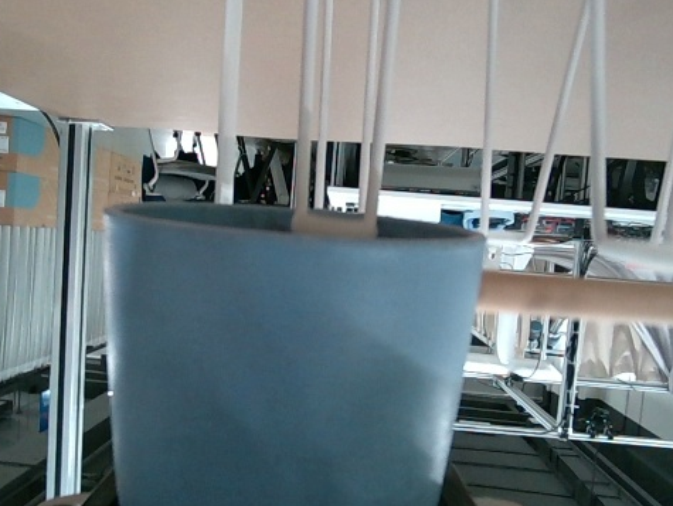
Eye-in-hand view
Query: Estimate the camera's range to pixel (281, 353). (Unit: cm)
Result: 8.0 centimetres.
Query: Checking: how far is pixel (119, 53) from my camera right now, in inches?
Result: 19.8 inches.
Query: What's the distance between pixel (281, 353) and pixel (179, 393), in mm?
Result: 18 millimetres.
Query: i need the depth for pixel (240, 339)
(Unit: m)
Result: 0.079 metres.
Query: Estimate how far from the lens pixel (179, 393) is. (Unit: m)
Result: 0.084 metres.
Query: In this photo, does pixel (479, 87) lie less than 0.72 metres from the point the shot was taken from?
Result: Yes.
